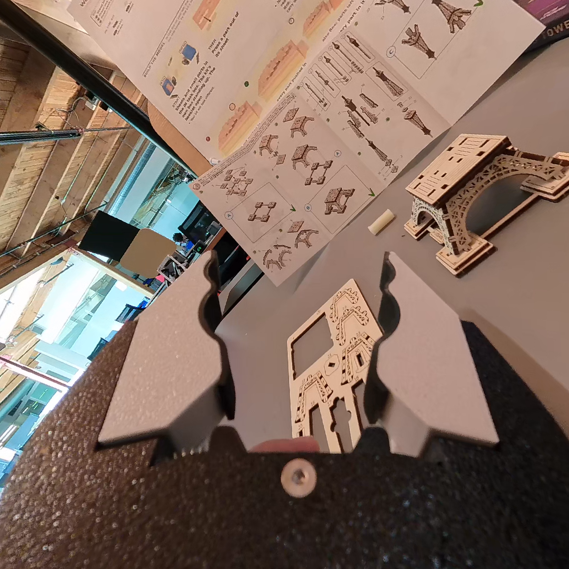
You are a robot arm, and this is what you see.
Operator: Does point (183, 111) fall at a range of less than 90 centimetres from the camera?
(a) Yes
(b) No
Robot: (a) Yes
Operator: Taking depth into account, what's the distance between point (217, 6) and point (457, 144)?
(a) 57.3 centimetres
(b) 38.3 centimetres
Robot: (b) 38.3 centimetres
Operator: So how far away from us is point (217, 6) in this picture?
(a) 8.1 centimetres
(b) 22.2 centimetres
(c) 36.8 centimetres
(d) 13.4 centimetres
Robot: (c) 36.8 centimetres
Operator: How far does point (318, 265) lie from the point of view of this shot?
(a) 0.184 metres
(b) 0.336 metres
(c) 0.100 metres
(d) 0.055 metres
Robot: (b) 0.336 metres
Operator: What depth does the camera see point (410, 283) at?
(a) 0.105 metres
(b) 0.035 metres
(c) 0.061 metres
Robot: (a) 0.105 metres
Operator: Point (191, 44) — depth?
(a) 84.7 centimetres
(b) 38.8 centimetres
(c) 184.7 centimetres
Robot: (b) 38.8 centimetres
